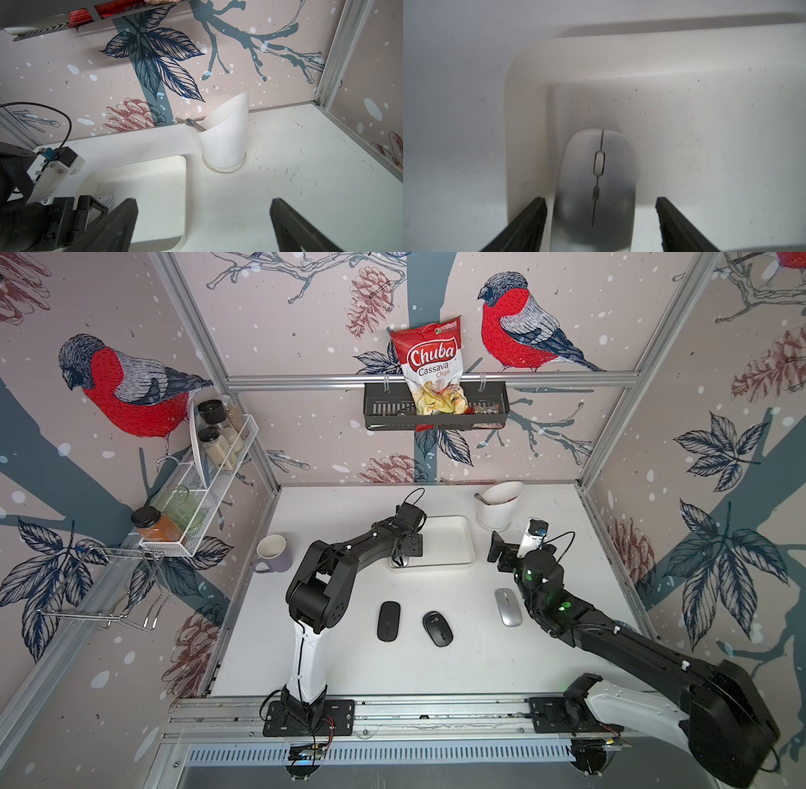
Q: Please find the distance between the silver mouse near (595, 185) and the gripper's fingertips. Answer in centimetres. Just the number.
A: 1
